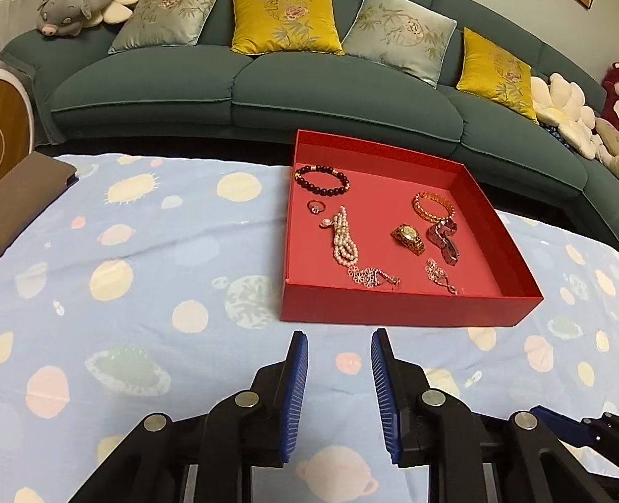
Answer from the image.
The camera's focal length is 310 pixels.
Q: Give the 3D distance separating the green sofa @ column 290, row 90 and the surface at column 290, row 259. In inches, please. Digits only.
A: 26.2
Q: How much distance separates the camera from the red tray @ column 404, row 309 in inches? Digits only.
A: 8.8
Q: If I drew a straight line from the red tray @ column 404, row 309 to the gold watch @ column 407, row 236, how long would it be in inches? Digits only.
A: 4.2
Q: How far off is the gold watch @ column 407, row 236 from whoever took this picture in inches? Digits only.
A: 12.0
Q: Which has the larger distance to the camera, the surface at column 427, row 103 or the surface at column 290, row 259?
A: surface at column 427, row 103
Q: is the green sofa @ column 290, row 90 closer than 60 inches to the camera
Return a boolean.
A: true
